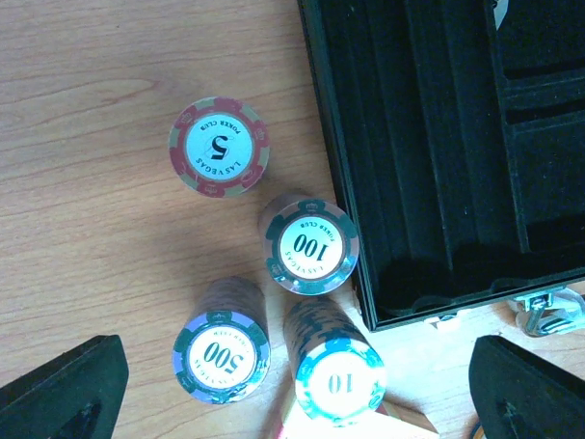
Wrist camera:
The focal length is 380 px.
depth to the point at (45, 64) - 20.5 centimetres
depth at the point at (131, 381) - 22.0 centimetres
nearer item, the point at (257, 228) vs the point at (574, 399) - the point at (574, 399)
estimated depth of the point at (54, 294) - 21.3 centimetres
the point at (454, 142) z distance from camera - 21.6 centimetres
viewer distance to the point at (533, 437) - 7.6 centimetres
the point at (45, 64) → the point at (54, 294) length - 12.8 centimetres
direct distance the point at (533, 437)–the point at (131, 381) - 21.0 centimetres
